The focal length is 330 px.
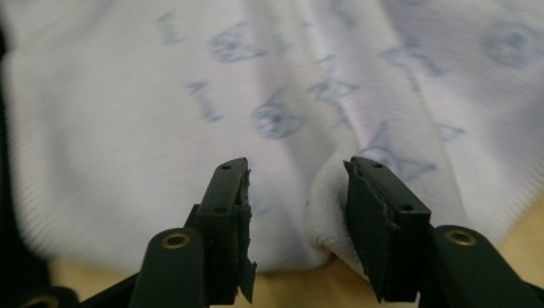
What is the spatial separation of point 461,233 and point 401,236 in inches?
0.49

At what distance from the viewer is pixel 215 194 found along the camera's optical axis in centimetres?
8.4

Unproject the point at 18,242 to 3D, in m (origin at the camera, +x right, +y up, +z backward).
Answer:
(-0.139, -0.048, -0.177)

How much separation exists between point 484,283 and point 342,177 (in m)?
0.062

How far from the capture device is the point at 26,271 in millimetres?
174

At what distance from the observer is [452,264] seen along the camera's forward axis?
63 mm

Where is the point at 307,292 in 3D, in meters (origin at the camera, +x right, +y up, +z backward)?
(0.014, -0.054, -0.127)

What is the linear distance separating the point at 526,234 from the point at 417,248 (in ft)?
0.344

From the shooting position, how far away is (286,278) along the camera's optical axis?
13.2 cm

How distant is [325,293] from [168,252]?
0.081 metres

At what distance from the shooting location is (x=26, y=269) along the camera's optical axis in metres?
0.174

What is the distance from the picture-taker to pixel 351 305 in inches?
5.24

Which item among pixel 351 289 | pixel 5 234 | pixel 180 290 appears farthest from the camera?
pixel 5 234

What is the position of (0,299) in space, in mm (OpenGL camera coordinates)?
(-140, -76, -167)

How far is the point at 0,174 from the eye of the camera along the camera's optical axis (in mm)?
183

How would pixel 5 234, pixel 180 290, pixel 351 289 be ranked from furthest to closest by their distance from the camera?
pixel 5 234, pixel 351 289, pixel 180 290

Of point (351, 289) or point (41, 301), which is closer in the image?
point (41, 301)

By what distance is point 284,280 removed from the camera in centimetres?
13.2

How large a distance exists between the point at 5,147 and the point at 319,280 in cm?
19.3

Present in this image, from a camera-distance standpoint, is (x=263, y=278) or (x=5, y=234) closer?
(x=263, y=278)

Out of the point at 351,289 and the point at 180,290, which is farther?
the point at 351,289

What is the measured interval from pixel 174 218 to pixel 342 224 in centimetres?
7.4

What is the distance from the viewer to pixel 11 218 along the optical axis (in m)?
0.179
